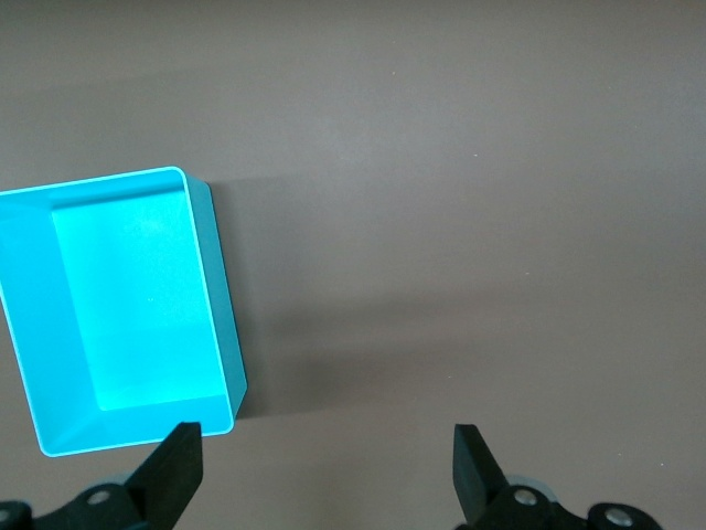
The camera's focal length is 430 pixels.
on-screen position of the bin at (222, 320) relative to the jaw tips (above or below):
above
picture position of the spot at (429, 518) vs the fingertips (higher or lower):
lower
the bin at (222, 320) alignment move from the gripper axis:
0.159 m left, 0.035 m down
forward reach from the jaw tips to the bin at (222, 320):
0.372 m
